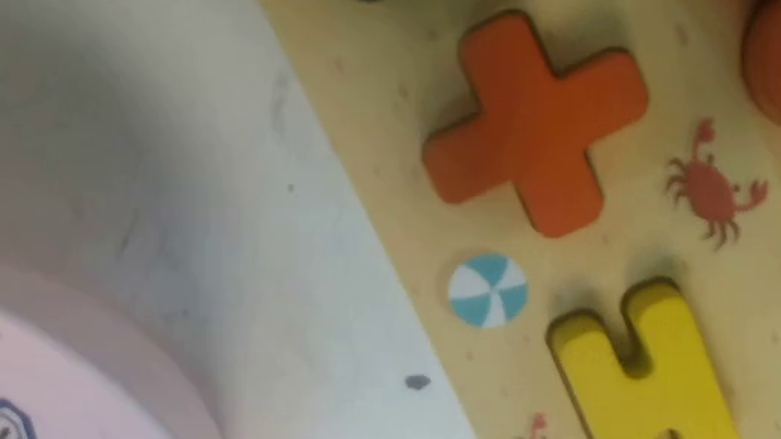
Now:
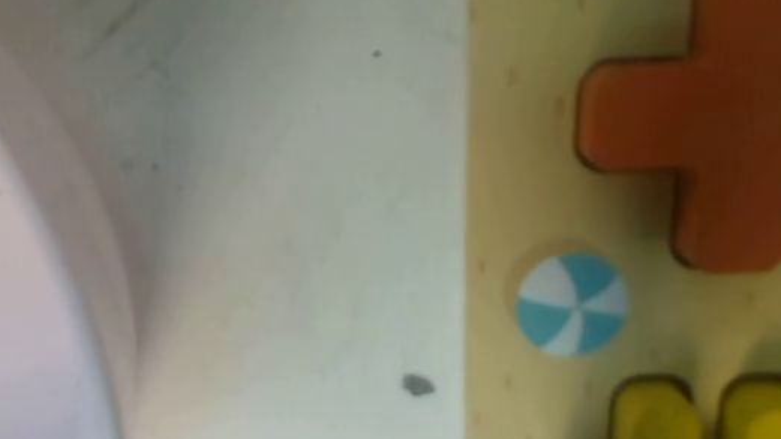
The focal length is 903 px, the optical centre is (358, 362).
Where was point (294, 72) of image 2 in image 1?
[245, 218]
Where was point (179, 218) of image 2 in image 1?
[213, 338]
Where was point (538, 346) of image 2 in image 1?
[479, 326]
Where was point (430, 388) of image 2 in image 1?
[426, 381]
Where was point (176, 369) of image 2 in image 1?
[252, 436]
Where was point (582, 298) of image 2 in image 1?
[492, 284]
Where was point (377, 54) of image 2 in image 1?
[292, 185]
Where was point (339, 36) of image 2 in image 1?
[263, 184]
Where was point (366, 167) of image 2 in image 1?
[316, 256]
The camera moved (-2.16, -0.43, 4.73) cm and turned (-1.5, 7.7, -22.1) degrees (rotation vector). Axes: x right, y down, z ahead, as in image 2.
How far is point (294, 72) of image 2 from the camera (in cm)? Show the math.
Match in image 1: (245, 218)
Lens distortion: small
Corrected for the turn = (245, 218) rotated by (1.5, -7.7, 22.1) degrees = (191, 134)
Shift in x = 191 − 294 = -103 px
Pixels from centre = 191 − 358 = -167 px
Depth = (focal length × move right − pixels from centre × move ahead) / shift = (903 × (-2.16) − (-167) × 4.73) / (-103) = (-1950.48 − (-789.91)) / (-103) = -1160.57 / (-103) = 11.3 cm
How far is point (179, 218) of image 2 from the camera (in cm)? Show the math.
Match in image 1: (213, 338)
Lens distortion: small
Corrected for the turn = (213, 338) rotated by (1.5, -7.7, 22.1) degrees = (113, 236)
Shift in x = 113 − 179 = -66 px
Pixels from centre = 113 − 358 = -245 px
Depth = (focal length × move right − pixels from centre × move ahead) / shift = (903 × (-2.16) − (-245) × 4.73) / (-66) = (-1950.48 − (-1158.85)) / (-66) = -791.63 / (-66) = 12.0 cm
